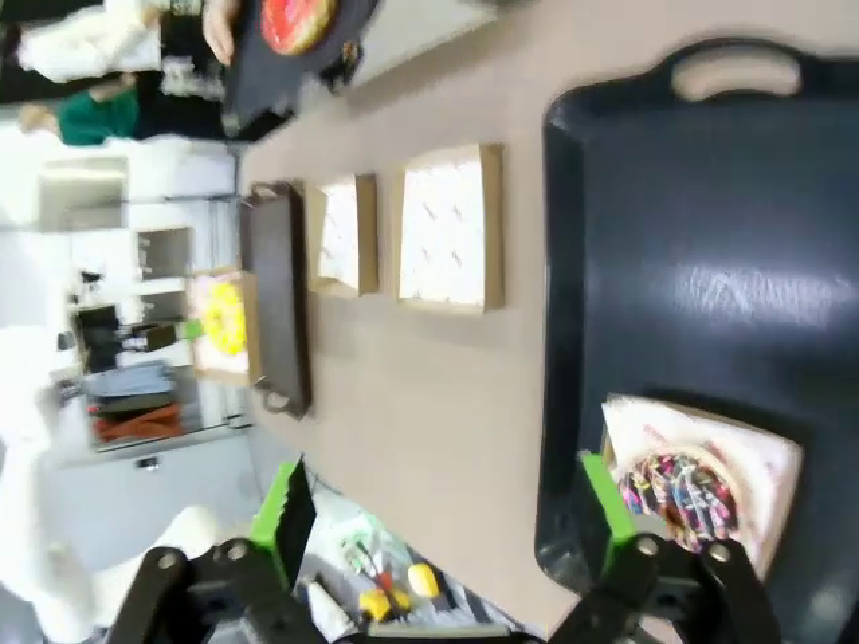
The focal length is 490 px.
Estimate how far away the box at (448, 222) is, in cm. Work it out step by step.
Actual span ≈ 15.0 cm
Opposite edges: (448, 149), (448, 311)
Span in pixels = 311 - 149 = 162 px
Distance = focal length × actual span / span in pixels = 490 × 15.0 / 162 = 45.4 cm
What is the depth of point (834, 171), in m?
0.20
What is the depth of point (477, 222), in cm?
40.2
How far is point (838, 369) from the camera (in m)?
0.21
